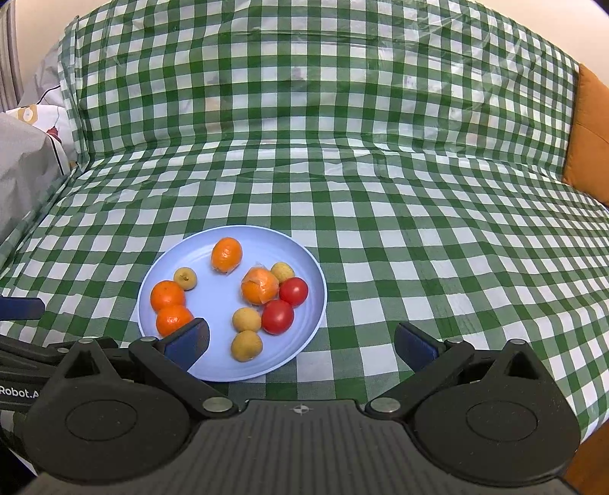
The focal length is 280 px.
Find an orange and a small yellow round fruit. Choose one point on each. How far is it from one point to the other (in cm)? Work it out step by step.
Orange: at (172, 318), depth ≈ 24.0 cm
Small yellow round fruit: at (246, 346), depth ≈ 24.1 cm
Difference in the image plane ≈ 7.5 cm
Depth difference = 24.1 - 24.0 = 0.1 cm
Distance = sqrt(difference in the image plane^2 + depth difference^2) = sqrt(7.5^2 + 0.1^2) = 7.5 cm
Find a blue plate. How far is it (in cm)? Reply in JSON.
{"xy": [214, 299], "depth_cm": 29.9}
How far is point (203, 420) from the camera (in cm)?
5.2
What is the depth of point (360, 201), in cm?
43.2
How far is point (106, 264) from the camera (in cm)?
33.0
